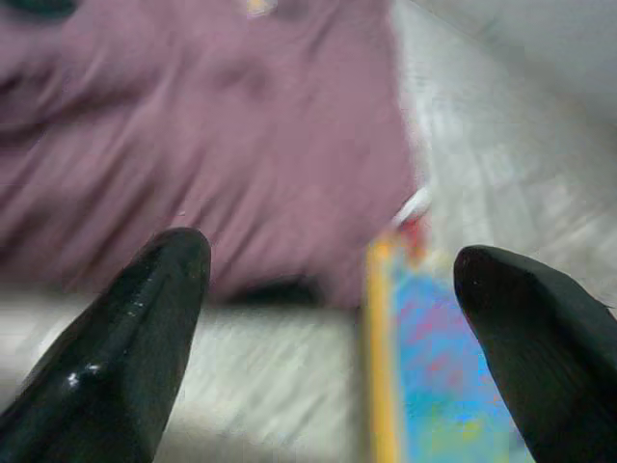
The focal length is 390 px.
1. Is point (40, 123) farther from the camera than point (312, 271), or is it the other way around? Reply in plain English.
That would be point (312, 271).
2. Given point (327, 345) and point (469, 132), return the one farther from the camera. Reply in plain English.
Point (469, 132) is further.
3. Tell me how far into the scene point (40, 307) sits, measured from the camera. (Unit: mm) Reply in plain English.
179mm or so.
